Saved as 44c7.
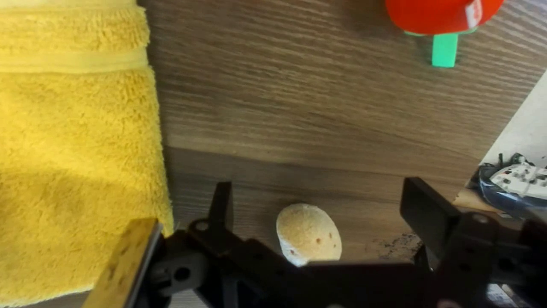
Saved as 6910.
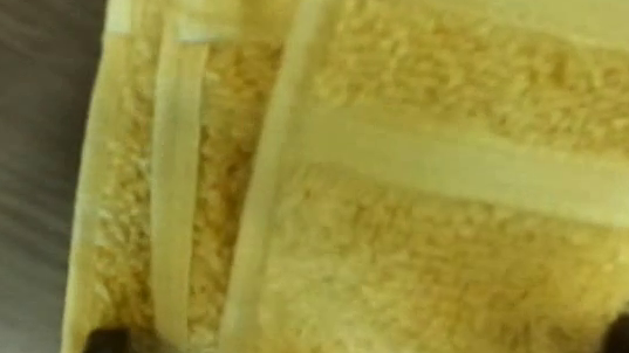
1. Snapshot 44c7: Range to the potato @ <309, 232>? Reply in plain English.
Seen from the camera, the potato @ <309, 232> lies at a depth of 8 inches.
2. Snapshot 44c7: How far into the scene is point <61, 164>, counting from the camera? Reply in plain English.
Point <61, 164> has a depth from the camera of 6 inches.
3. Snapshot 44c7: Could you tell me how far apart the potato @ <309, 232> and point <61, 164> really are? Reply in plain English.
A straight line from the potato @ <309, 232> to point <61, 164> would be 6 inches long.
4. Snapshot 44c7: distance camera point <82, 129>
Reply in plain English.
The camera sees point <82, 129> at a depth of 6 inches.
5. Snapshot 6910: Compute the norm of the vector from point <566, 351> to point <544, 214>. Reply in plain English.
The direct distance between point <566, 351> and point <544, 214> works out to 1 inch.
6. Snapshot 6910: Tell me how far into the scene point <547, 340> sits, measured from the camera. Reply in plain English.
Point <547, 340> is at a depth of 6 inches.
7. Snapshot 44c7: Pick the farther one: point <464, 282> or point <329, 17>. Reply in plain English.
Between point <464, 282> and point <329, 17>, the more distant from the lens is point <329, 17>.
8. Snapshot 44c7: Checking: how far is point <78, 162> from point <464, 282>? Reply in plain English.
The estimated distance from point <464, 282> to point <78, 162> is 7 inches.
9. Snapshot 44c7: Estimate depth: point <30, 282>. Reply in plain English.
The distance from the camera to point <30, 282> is 7 inches.
